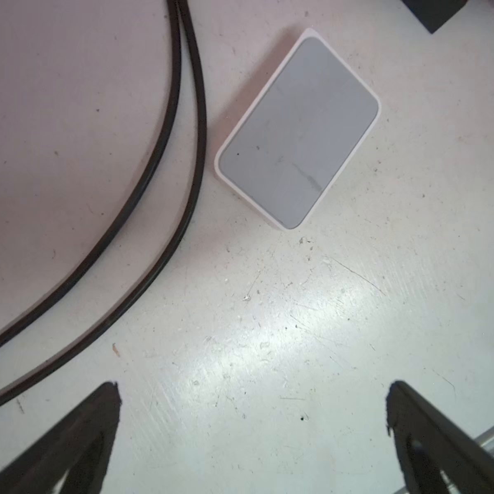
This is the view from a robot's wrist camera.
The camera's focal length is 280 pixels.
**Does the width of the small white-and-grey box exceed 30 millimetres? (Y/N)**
Y

